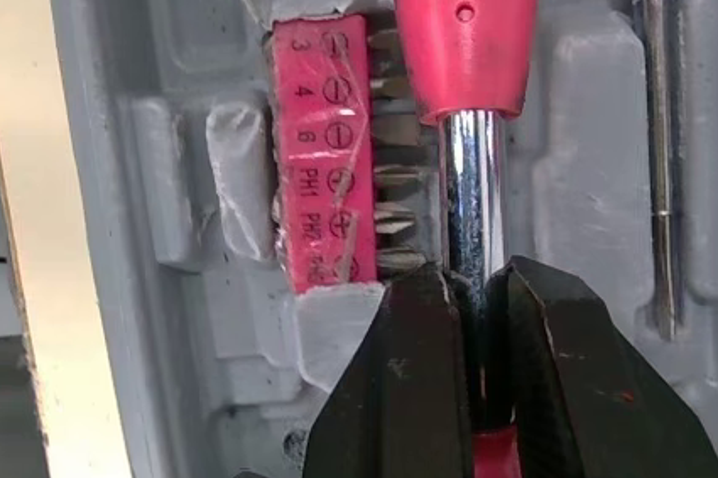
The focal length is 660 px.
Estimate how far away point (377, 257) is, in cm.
12.1
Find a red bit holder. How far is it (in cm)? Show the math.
Pixel: (318, 58)
Edge pixels: (316, 21), (333, 284)
Span in the image = sqrt((333 - 316)^2 + (284 - 21)^2) = 264 px
Actual span ≈ 4.6 cm
Distance from the camera = focal length * actual span / span in the image = 660 * 4.6 / 264 = 11.5 cm
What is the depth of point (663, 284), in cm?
12.0
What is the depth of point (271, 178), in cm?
12.2
